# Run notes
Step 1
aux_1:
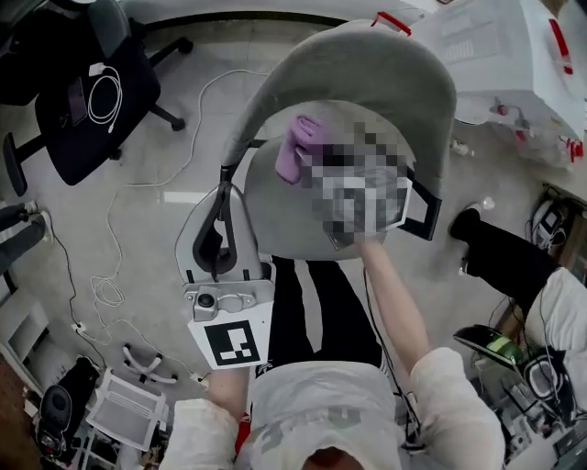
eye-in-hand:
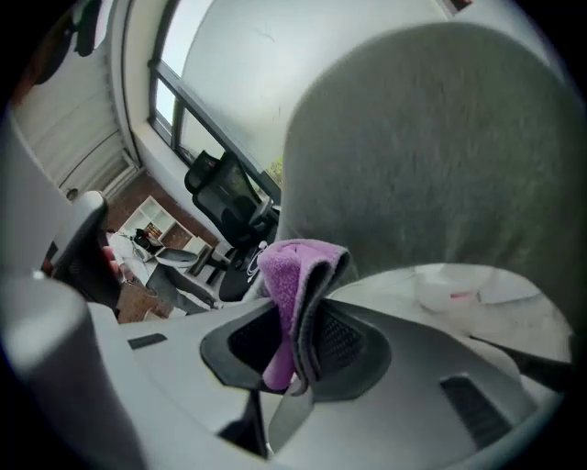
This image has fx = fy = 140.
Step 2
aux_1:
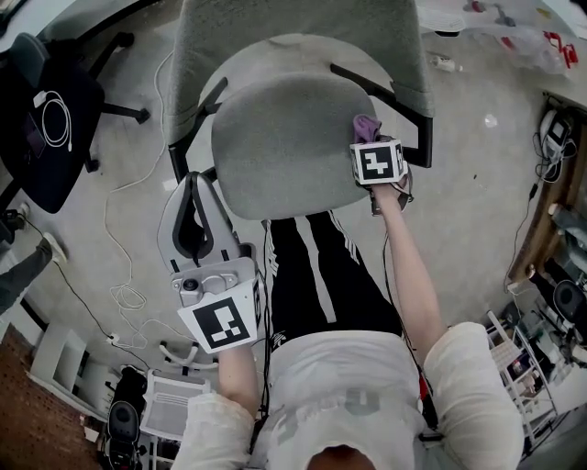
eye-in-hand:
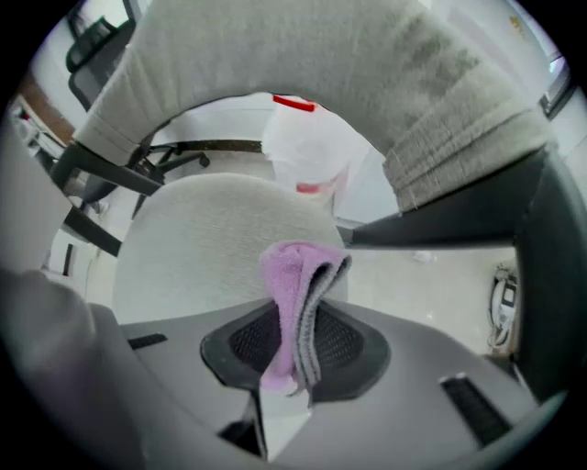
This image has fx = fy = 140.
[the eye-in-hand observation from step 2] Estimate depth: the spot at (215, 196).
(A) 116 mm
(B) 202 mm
B
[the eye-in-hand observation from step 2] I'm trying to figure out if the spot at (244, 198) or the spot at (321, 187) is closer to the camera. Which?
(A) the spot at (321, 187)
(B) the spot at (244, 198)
B
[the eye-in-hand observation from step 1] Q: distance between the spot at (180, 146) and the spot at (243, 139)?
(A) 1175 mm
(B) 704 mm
A
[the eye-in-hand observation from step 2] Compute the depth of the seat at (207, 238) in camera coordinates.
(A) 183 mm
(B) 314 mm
A
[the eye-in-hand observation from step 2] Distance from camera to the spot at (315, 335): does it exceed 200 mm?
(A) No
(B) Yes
A
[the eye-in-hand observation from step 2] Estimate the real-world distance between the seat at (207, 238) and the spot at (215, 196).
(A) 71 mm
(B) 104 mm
A
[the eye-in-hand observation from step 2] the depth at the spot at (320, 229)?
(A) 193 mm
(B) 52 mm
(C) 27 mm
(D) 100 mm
A
